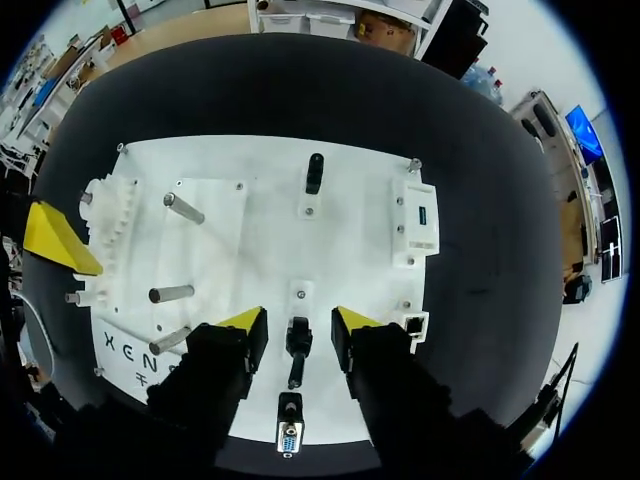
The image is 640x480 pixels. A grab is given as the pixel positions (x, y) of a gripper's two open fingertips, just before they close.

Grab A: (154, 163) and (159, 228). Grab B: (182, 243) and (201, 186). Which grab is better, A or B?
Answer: B

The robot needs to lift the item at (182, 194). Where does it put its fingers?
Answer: [[185, 159], [205, 237]]

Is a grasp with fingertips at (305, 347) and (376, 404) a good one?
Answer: No

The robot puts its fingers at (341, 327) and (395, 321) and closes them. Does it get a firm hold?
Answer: No

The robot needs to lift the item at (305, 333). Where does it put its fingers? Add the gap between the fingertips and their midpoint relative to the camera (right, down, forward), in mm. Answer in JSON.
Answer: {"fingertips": [[268, 343], [328, 342]], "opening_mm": 35, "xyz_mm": [-6, 64, 111]}

